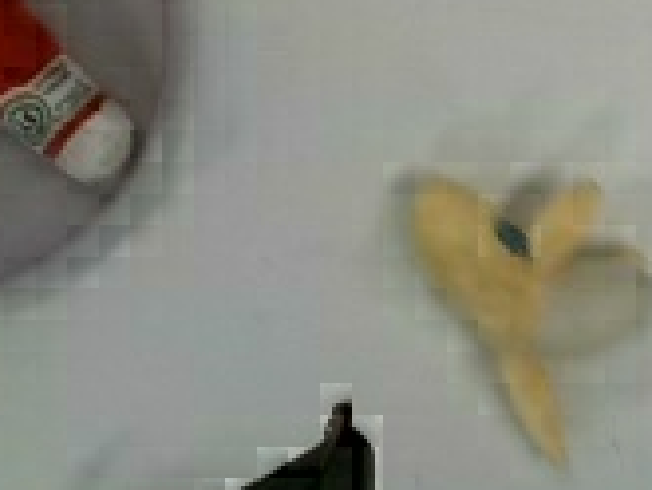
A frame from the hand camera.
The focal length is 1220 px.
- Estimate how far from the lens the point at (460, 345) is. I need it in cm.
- Approx. 53.3 centimeters.
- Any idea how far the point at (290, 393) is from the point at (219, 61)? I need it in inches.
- Approx. 5.9 inches.
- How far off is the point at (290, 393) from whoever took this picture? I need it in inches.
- Approx. 21.1 inches.
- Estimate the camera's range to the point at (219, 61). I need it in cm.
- Approx. 54.1 centimeters.
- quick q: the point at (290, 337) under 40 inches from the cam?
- Yes.
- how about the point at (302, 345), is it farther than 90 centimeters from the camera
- No.
